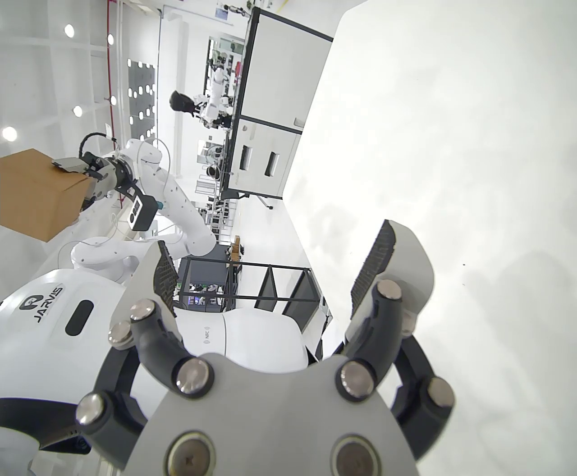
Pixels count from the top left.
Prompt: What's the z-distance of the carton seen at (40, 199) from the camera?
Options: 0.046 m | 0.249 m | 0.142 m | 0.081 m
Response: 0.249 m

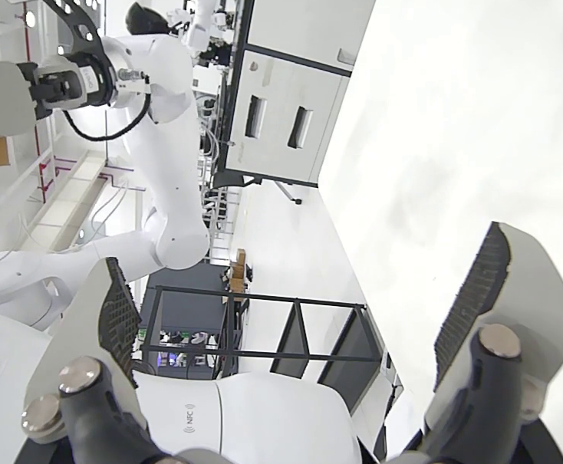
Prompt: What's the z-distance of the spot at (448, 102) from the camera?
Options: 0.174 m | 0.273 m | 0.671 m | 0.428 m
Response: 0.428 m

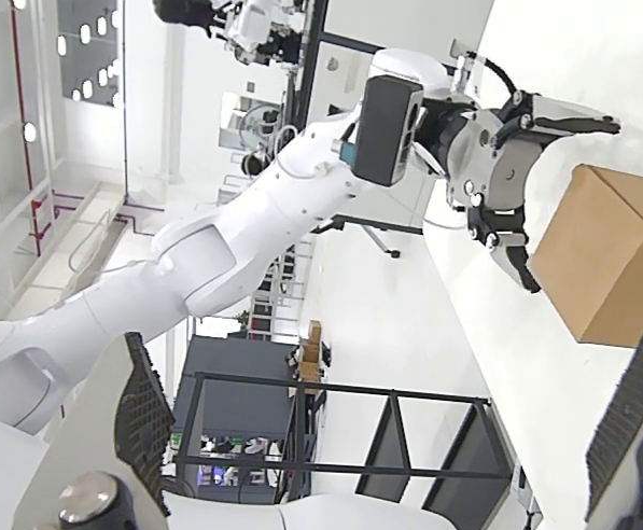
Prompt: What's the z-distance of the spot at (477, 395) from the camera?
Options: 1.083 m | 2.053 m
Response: 2.053 m

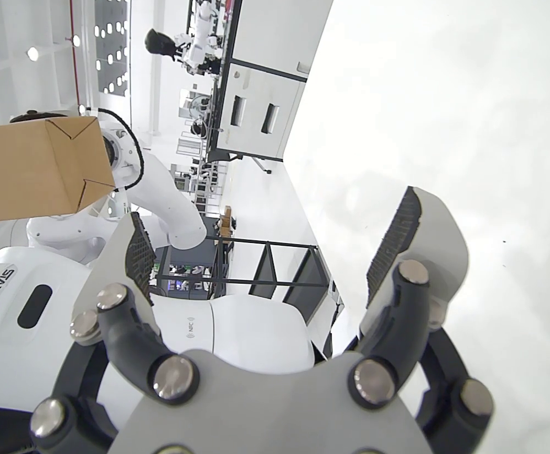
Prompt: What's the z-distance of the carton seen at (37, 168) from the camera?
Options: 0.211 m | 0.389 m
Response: 0.211 m

